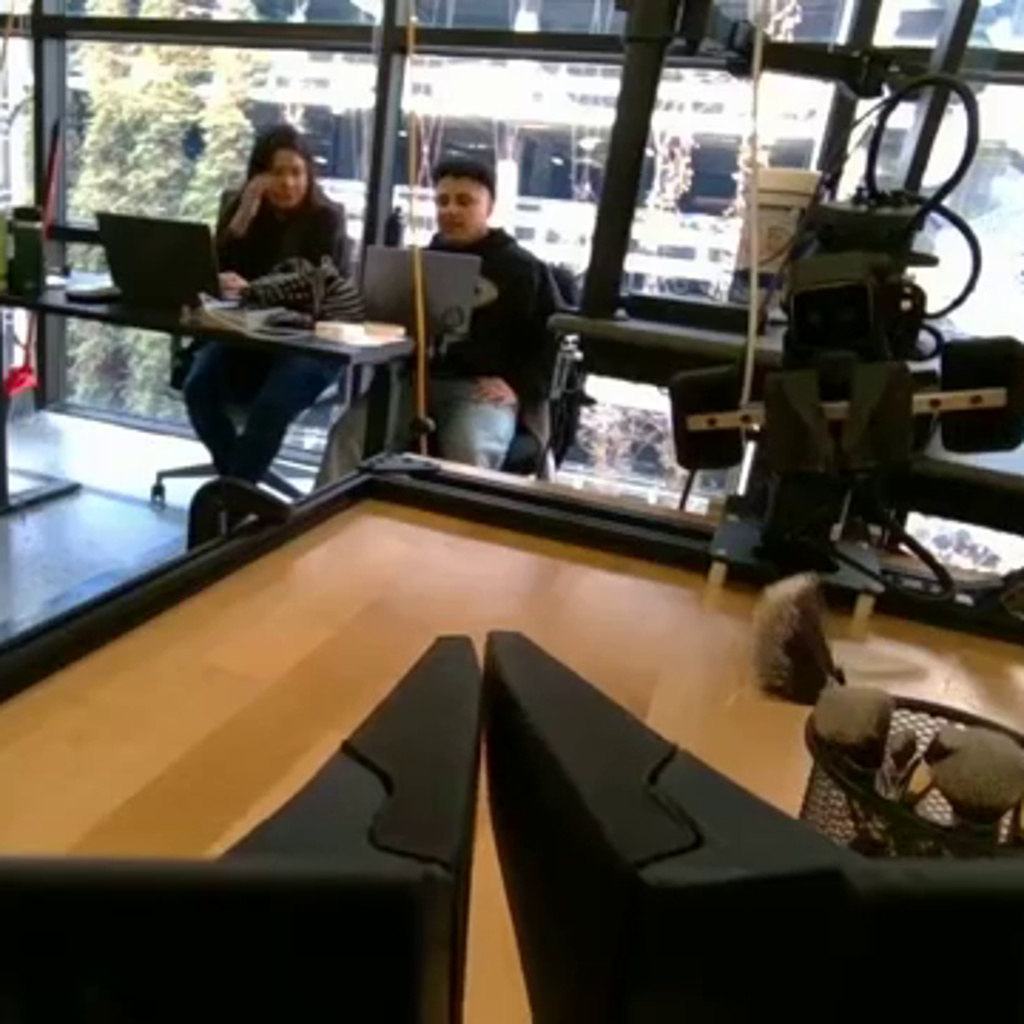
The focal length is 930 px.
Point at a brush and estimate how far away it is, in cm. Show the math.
Location: (792, 652)
Edge pixels: (755, 652), (824, 634)
Size in the image = √((824 − 755)² + (652 − 634)²) = 71 px
Real size ≈ 4.2 cm
Distance from the camera = focal length × real size ÷ size in the image = 930 × 4.2 ÷ 71 = 55.0 cm
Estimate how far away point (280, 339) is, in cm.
218.3
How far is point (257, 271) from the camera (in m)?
2.983
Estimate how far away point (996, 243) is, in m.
2.795
